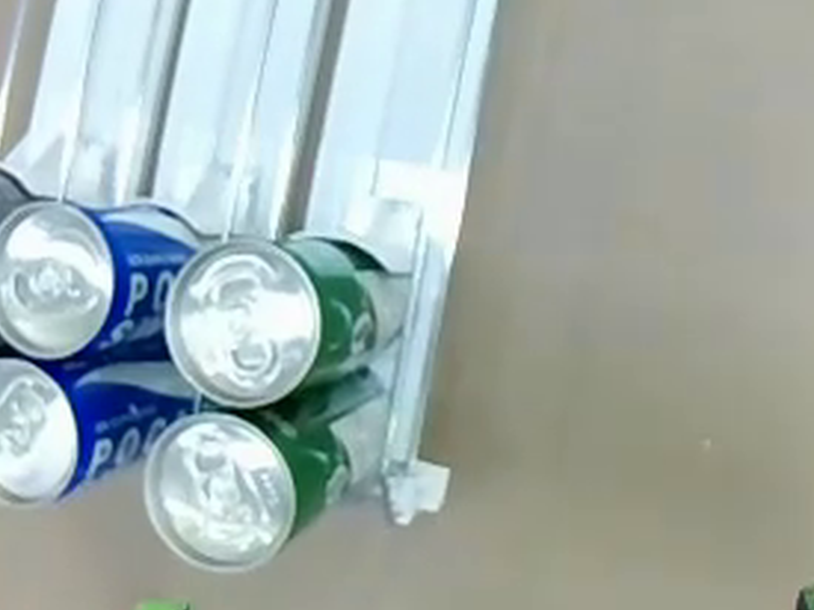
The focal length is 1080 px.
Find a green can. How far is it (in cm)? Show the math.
Position in the image: (273, 321)
Endpoints: (288, 241), (288, 395)
Size in pixels = 395 − 241 = 154 px
True size ≈ 4.7 cm
Distance from the camera = focal length × true size / size in pixels = 1080 × 4.7 / 154 = 33.0 cm
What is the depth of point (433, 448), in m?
0.46
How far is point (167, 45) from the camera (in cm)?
46.2
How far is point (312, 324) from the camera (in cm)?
31.8
